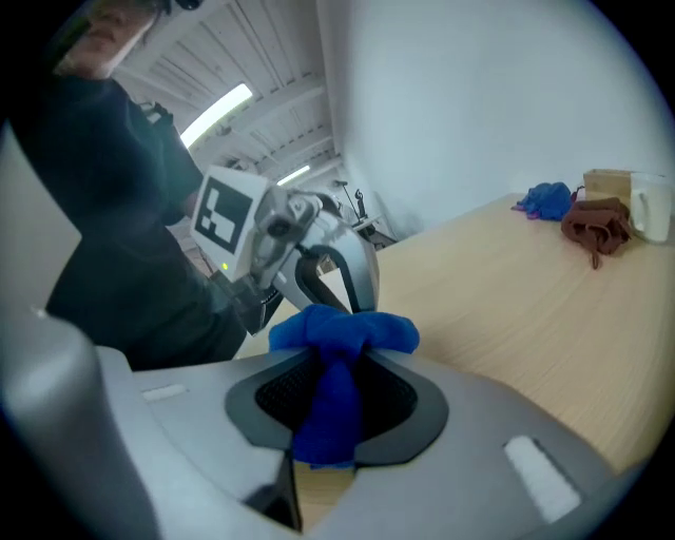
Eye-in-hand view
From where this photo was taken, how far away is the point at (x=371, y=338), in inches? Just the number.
4.2
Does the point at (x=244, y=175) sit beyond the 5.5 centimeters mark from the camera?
Yes.
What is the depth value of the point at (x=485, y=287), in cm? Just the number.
18.4
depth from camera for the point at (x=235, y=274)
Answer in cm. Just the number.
13.1
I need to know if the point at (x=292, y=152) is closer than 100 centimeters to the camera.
No.
